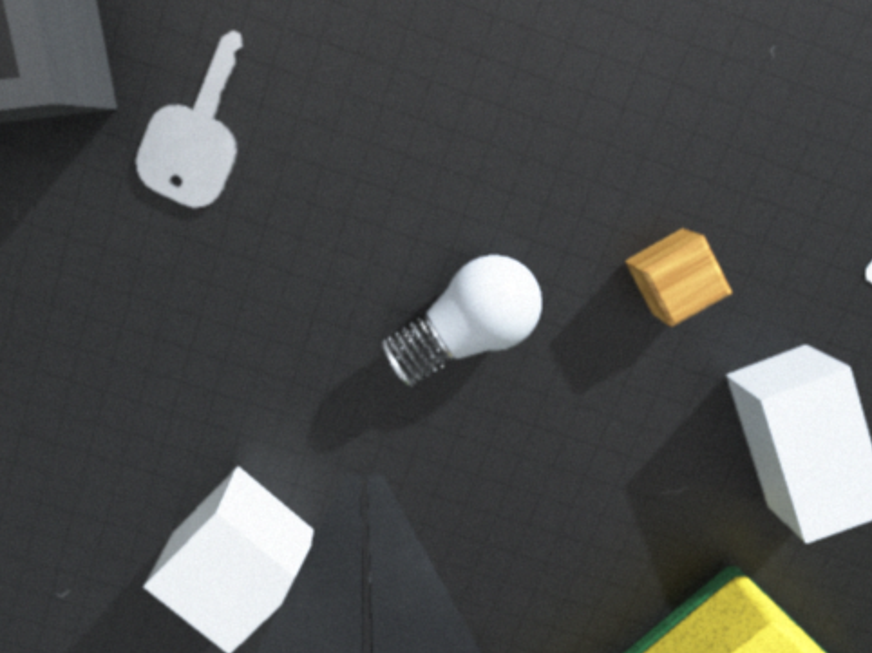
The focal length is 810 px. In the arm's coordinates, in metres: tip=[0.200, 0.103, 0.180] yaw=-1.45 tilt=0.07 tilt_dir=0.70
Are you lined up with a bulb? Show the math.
Bulb: pixel (469, 317)
Going straight down, the gripper lands at: (376, 314)
Offset right in the image ≈ 0.027 m
Offset up in the image ≈ 0.005 m
Image right, in the arm's axes = (cos(yaw), sin(yaw)) = (cos(-1.45), sin(-1.45)) = (0.121, -0.993)
Image up, in the arm's axes = (-sin(yaw), cos(yaw)) = (0.993, 0.121)
Move = offset right × image right + offset up × image up = 0.027 × (0.121, -0.993) + 0.005 × (0.993, 0.121) = (0.008, -0.026) m
Target = tip + move = (0.200, 0.103) + (0.008, -0.026) = (0.208, 0.077) m
Distance to move = √(0.008² + (-0.026)²) = 0.027 m
Lined up (within 0.02 m)? 0.027 ≥ 0.02, so no
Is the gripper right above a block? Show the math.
Block: pixel (679, 277)
Going straight down, the gripper lands at: (376, 314)
Offset right in the image ≈ 0.089 m
Offset up in the image ≈ 0.014 m
Image right, in the arm's axes = (cos(yaw), sin(yaw)) = (cos(-1.45), sin(-1.45)) = (0.121, -0.993)
Image up, in the arm's axes = (-sin(yaw), cos(yaw)) = (0.993, 0.121)
Move = offset right × image right + offset up × image up = 0.089 × (0.121, -0.993) + 0.014 × (0.993, 0.121) = (0.025, -0.087) m
Target = tip + move = (0.200, 0.103) + (0.025, -0.087) = (0.225, 0.016) m
Distance to move = √(0.025² + (-0.087)²) = 0.091 m
Lined up (within 0.02 m)? 0.091 ≥ 0.02, so no
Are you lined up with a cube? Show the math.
Cube: pixel (230, 561)
Going straight down, the gripper lands at: (376, 314)
Offset right in the image ≈ -0.046 m
Offset up in the image ≈ -0.069 m
Image right, in the arm's axes = (cos(yaw), sin(yaw)) = (cos(-1.45), sin(-1.45)) = (0.121, -0.993)
Image up, in the arm's axes = (-sin(yaw), cos(yaw)) = (0.993, 0.121)
Move = offset right × image right + offset up × image up = -0.046 × (0.121, -0.993) + (-0.069) × (0.993, 0.121) = (-0.074, 0.037) m
Target = tip + move = (0.200, 0.103) + (-0.074, 0.037) = (0.126, 0.140) m
Distance to move = √((-0.074)² + 0.037²) = 0.083 m
Lined up (within 0.02 m)? 0.083 ≥ 0.02, so no
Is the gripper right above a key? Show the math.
Key: pixel (192, 140)
Going straight down, the gripper lands at: (376, 314)
Offset right in the image ≈ -0.055 m
Offset up in the image ≈ 0.055 m
Image right, in the arm's axes = (cos(yaw), sin(yaw)) = (cos(-1.45), sin(-1.45)) = (0.121, -0.993)
Image up, in the arm's axes = (-sin(yaw), cos(yaw)) = (0.993, 0.121)
Move = offset right × image right + offset up × image up = -0.055 × (0.121, -0.993) + 0.055 × (0.993, 0.121) = (0.048, 0.061) m
Target = tip + move = (0.200, 0.103) + (0.048, 0.061) = (0.248, 0.164) m
Distance to move = √(0.048² + 0.061²) = 0.078 m
Lined up (within 0.02 m)? 0.078 ≥ 0.02, so no
